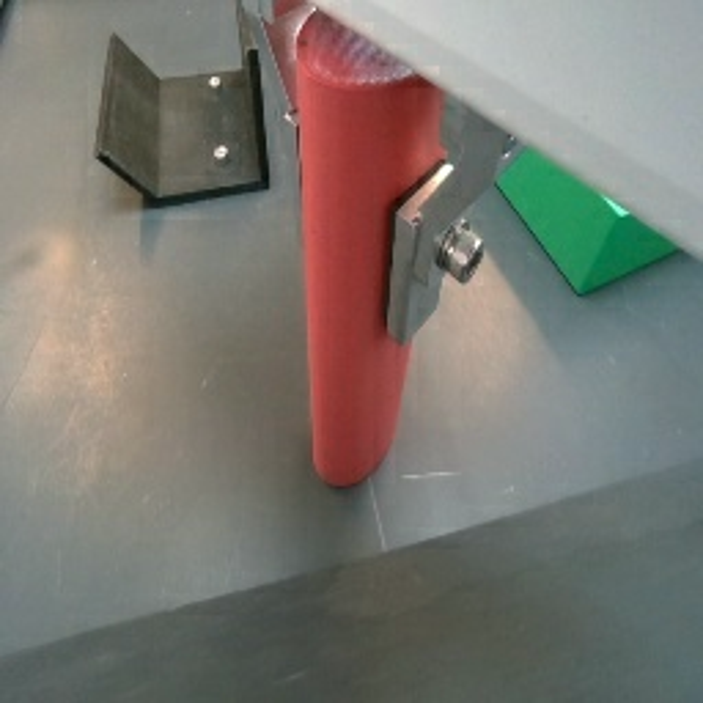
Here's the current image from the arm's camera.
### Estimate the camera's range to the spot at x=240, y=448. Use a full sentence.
Relative to the camera, the spot at x=240, y=448 sits at a depth of 21.7 cm.

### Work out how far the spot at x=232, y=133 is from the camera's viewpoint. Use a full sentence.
The distance from the camera to the spot at x=232, y=133 is 32.8 cm.

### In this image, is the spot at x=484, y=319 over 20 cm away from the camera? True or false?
true

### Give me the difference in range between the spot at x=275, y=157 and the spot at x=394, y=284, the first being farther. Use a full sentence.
Taking the spot at x=394, y=284 as the reference, the spot at x=275, y=157 is farther away by 18.9 cm.

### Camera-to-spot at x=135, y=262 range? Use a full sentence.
From the lens, the spot at x=135, y=262 is about 27.2 cm away.

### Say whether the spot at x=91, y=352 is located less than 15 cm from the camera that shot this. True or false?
false

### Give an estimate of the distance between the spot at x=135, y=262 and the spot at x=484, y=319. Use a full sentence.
The 3D distance between the spot at x=135, y=262 and the spot at x=484, y=319 comes to 22.1 cm.

